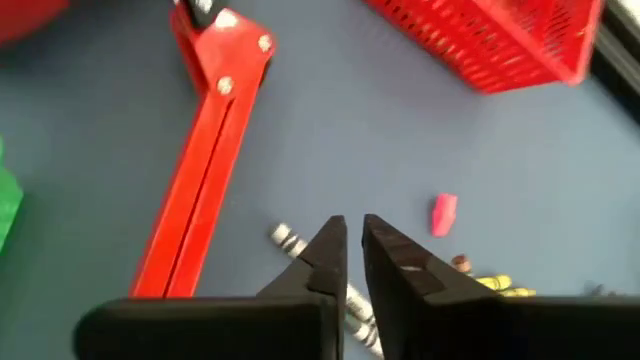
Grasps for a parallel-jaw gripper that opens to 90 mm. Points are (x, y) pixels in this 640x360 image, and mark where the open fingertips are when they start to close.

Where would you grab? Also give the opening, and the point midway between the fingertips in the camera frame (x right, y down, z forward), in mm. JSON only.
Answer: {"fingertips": [[419, 208], [461, 220]], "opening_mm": 33, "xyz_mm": [75, 20, 200]}

